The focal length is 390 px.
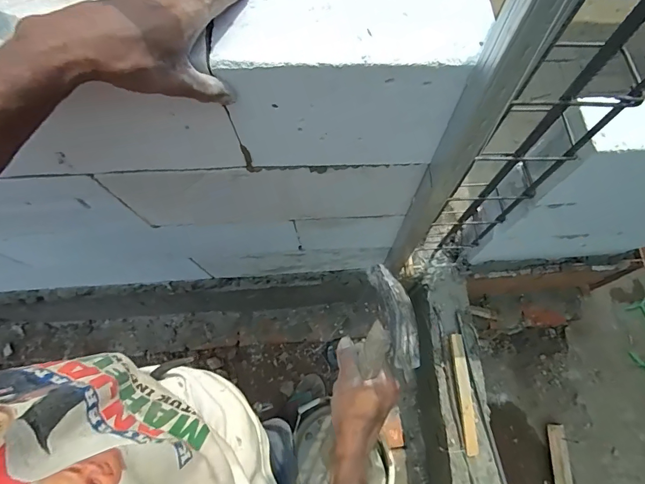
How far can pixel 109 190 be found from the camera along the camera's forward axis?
0.61 m

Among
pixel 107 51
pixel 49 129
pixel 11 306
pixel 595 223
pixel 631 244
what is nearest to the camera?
pixel 107 51

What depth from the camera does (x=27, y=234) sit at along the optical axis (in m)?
0.77

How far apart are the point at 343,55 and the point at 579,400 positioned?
1632 mm

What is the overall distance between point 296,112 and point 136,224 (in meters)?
0.44

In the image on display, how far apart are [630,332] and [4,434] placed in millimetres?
1893

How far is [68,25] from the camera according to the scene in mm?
301

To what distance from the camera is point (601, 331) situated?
1535 mm

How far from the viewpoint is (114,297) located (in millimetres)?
1213

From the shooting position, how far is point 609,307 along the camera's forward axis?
154.7cm

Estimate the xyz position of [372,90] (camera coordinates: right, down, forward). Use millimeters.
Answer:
(54, -161, 401)

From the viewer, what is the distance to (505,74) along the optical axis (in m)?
0.32

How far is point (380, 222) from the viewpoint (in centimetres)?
76.9

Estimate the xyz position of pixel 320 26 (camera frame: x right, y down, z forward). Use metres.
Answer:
(-0.002, -0.215, 0.377)

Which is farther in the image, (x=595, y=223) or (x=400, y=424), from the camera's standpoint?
(x=400, y=424)

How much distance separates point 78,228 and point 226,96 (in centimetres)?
51.4

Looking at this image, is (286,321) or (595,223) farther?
(286,321)

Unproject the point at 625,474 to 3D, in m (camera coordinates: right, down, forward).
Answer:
(1.070, 0.818, 1.337)

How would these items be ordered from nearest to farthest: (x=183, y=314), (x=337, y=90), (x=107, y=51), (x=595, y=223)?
(x=107, y=51), (x=337, y=90), (x=595, y=223), (x=183, y=314)

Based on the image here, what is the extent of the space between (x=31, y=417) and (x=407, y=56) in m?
0.42

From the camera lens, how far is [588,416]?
1.42 metres

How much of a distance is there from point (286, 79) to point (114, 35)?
0.485ft

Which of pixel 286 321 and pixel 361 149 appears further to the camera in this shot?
pixel 286 321
